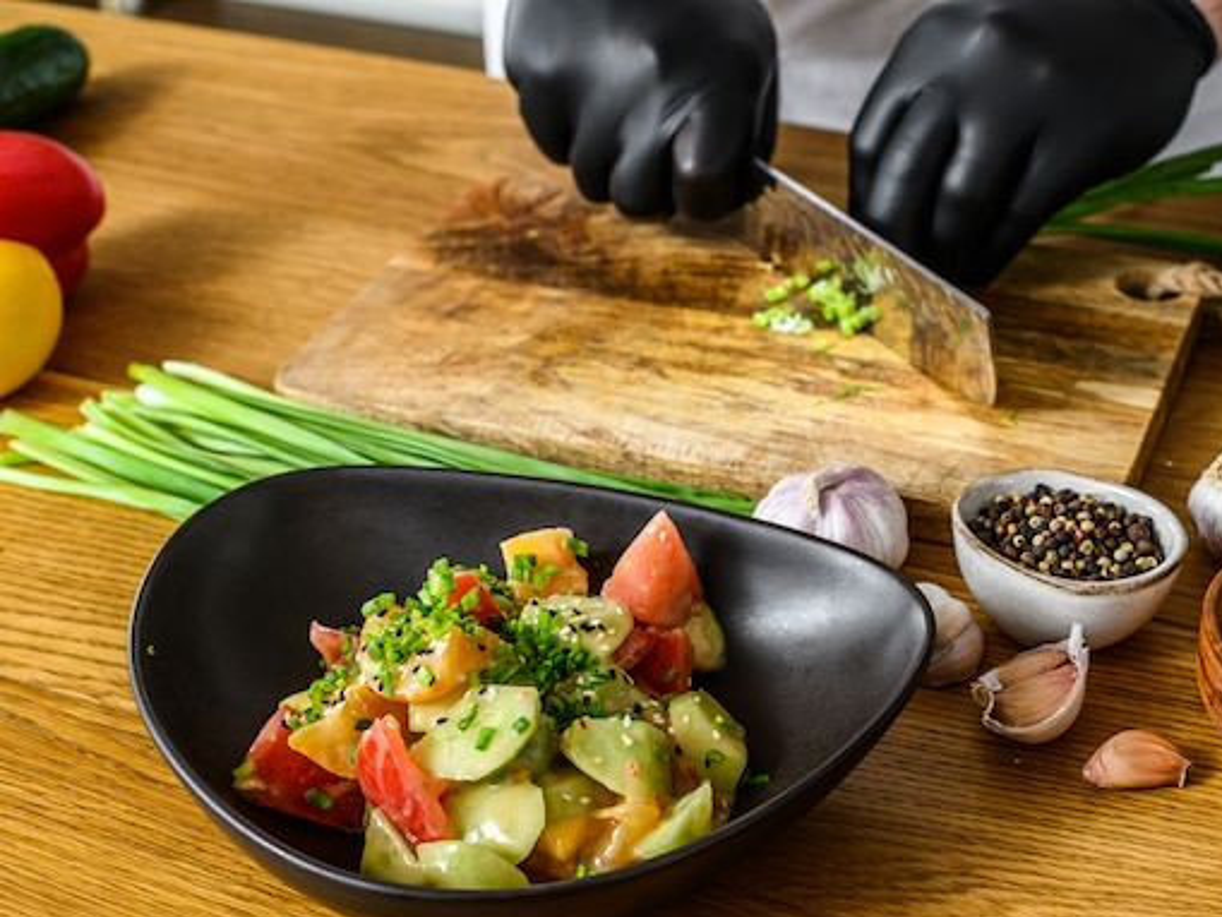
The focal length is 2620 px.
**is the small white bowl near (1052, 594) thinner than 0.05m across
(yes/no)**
no

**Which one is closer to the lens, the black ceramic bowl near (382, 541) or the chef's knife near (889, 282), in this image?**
the black ceramic bowl

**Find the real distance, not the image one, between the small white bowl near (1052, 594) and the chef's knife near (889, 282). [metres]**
0.21m

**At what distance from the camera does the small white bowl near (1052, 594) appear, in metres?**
0.88m

